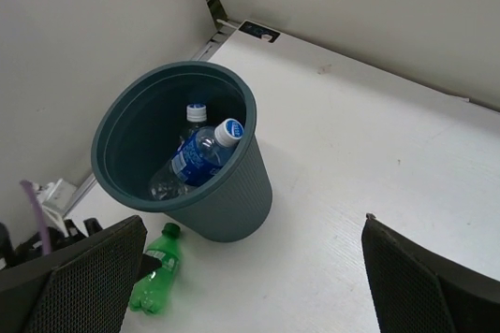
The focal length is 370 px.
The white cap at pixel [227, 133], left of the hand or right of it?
left
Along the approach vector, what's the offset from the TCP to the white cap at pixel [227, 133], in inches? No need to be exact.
around 10 in
